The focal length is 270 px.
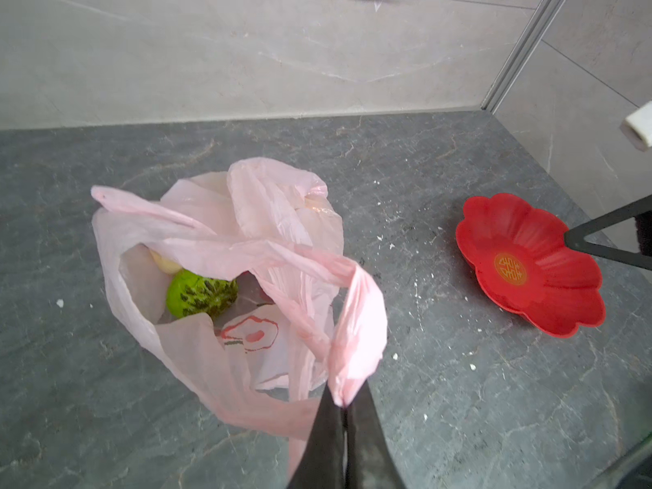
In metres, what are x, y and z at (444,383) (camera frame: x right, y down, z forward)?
(0.160, 0.173, 0.362)

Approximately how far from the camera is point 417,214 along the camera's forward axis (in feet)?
1.683

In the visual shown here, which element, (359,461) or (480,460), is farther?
(480,460)

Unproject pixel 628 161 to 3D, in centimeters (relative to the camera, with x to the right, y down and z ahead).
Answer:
(66.5, -16.9, 53.9)

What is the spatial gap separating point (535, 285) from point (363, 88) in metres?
0.539

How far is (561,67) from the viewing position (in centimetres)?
61.4

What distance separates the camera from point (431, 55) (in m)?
0.626

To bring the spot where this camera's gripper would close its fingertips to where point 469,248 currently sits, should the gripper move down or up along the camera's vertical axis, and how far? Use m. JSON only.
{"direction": "up", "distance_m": 0.041}

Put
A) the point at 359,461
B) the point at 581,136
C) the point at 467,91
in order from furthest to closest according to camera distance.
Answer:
the point at 467,91, the point at 581,136, the point at 359,461

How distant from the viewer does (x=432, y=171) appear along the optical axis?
586 millimetres

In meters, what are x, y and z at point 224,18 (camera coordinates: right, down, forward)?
(-0.174, -0.366, 0.471)

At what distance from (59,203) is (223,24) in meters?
0.374

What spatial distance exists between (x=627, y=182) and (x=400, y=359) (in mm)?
653

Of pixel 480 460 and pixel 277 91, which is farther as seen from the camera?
pixel 277 91

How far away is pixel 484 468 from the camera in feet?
1.048

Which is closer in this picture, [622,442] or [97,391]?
[97,391]

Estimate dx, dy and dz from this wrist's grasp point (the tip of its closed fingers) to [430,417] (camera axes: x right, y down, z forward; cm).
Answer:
(12.4, 15.4, 24.4)

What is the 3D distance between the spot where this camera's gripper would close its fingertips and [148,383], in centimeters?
32.7

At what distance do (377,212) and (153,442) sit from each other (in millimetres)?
417

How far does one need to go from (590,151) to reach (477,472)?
2.318 feet

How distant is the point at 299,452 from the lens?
149 millimetres

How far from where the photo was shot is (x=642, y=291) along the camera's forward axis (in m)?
0.482

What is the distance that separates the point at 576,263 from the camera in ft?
1.476

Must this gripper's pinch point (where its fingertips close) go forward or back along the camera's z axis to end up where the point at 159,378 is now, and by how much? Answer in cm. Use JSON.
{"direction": "forward", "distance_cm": 23.9}

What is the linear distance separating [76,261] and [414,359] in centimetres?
47.1

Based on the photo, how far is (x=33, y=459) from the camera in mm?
292

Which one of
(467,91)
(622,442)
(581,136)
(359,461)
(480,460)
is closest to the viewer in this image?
(359,461)
